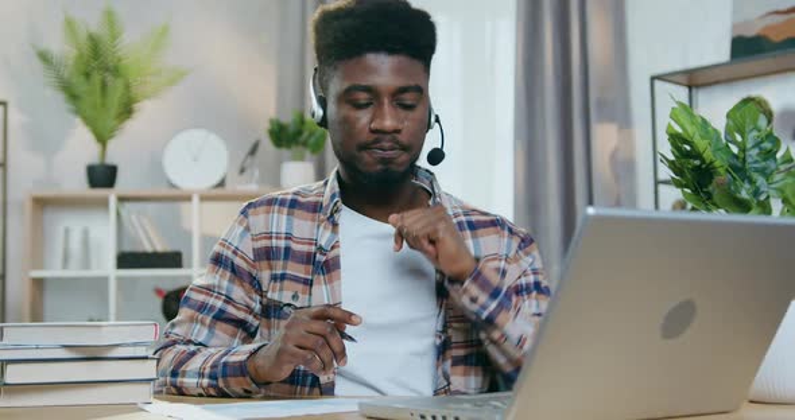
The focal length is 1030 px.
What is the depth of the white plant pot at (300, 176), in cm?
372.5
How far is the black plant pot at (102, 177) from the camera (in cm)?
368.4
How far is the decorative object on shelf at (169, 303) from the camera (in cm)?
358.4
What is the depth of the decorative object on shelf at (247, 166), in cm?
403.5
